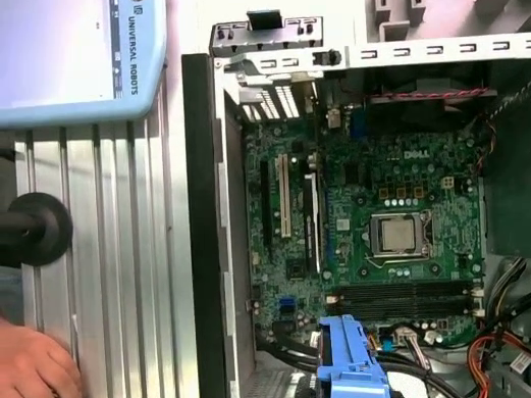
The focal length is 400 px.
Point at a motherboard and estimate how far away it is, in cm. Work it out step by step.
Pixel: (365, 221)
Edges: (248, 229), (479, 227)
Apparent span = sqrt((479 - 248)^2 + (229 - 227)^2) = 231 px
Actual span ≈ 24.5 cm
Distance from the camera = focal length * actual span / apparent span = 400 * 24.5 / 231 = 42.4 cm
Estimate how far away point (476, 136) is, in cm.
42.4
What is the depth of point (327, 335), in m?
0.197
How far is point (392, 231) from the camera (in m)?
0.424
